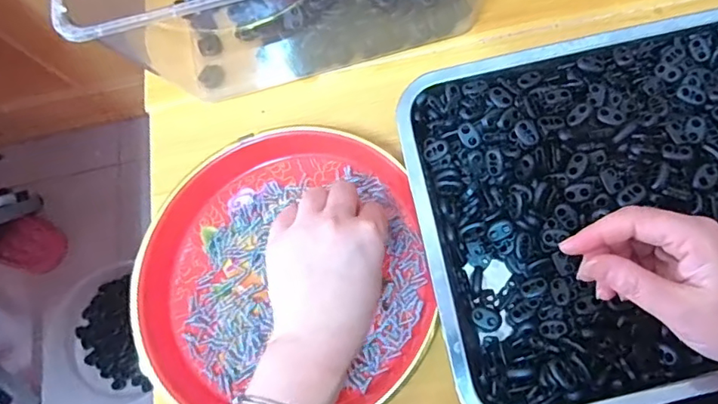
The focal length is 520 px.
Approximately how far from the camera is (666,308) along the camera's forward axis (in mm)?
265

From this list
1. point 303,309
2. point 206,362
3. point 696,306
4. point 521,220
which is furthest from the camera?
point 206,362

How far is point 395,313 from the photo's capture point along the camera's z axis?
0.395 metres

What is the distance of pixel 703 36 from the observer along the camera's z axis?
38.1 centimetres

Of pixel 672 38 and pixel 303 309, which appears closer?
pixel 303 309

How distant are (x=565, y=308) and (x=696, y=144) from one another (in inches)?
5.86

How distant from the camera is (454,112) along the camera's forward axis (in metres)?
0.397

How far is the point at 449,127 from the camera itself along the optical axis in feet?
1.308

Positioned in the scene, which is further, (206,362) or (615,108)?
(206,362)

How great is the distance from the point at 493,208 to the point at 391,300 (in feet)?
0.336

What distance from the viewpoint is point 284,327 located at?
33.2 centimetres

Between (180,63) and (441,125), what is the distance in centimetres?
25.4

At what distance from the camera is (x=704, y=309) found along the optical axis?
256 mm

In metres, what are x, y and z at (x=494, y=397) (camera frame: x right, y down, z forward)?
(0.090, 0.128, 0.346)

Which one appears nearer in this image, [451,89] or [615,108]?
[615,108]

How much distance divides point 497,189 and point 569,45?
0.135 metres

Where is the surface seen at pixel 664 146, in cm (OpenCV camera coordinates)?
(21.5, -3.8, 34.0)

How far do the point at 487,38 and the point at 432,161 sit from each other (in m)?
0.145

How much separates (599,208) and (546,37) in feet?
0.592

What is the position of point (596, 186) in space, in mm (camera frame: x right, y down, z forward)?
(168, -10, 349)

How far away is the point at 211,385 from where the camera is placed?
0.409 m

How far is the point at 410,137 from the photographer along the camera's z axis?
39.6cm

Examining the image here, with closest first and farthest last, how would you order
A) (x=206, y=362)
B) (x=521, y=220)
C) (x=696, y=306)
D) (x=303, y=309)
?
(x=696, y=306), (x=303, y=309), (x=521, y=220), (x=206, y=362)
